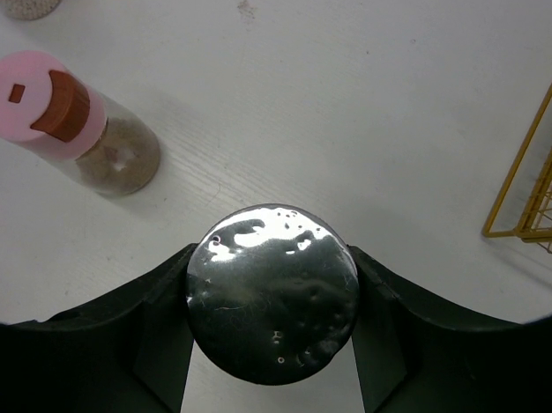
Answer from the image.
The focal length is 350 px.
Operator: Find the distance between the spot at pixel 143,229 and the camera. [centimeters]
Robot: 25.7 centimetres
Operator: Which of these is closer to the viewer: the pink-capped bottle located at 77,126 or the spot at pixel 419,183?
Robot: the pink-capped bottle located at 77,126
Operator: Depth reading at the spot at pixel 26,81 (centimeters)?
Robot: 16.2 centimetres
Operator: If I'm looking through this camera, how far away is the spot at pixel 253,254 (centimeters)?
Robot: 10.8 centimetres
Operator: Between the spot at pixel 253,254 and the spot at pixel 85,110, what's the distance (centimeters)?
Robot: 12.6 centimetres
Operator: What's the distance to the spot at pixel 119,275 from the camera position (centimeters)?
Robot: 25.3 centimetres
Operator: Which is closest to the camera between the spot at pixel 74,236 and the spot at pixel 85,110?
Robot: the spot at pixel 85,110
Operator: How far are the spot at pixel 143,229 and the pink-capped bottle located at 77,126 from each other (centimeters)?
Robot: 10.5 centimetres
